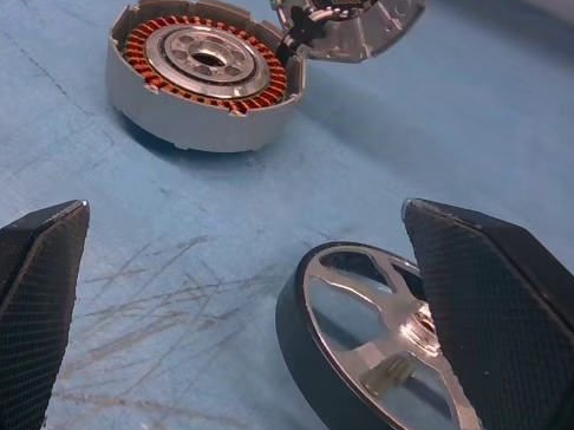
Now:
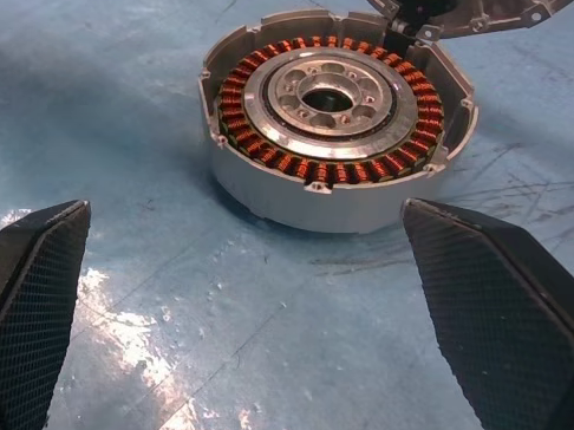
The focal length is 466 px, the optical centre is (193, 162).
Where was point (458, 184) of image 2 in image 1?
[132, 289]
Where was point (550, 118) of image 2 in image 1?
[237, 208]
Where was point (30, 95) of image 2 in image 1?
out of view
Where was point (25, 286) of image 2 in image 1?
on the gripper
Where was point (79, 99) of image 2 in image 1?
out of view
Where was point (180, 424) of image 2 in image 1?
out of view
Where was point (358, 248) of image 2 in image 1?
out of view
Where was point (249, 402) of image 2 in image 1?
out of view
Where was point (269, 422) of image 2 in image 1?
out of view
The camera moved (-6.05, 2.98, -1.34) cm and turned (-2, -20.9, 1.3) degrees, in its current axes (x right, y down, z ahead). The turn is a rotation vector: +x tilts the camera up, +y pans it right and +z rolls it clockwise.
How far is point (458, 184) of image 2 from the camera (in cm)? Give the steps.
In image 1: (132, 289)
Lens distortion: small
With the camera's turn undone = (132, 289) rotated by (2, 20.9, -1.3) degrees = (307, 273)
Parallax in x = 307 − 458 = -151 px
Pixels from centre = 307 − 193 = 114 px
Depth = (focal length × move right − pixels from centre × move ahead) ÷ parallax = (466 × (-6.05) − 114 × (-1.34)) ÷ (-151) = (-2819.3 − (-152.76)) ÷ (-151) = -2666.54 ÷ (-151) = 17.7 cm
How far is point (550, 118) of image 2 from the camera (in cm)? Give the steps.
In image 1: (237, 208)
Lens distortion: too large to triangulate
Depth ≈ 19.1 cm
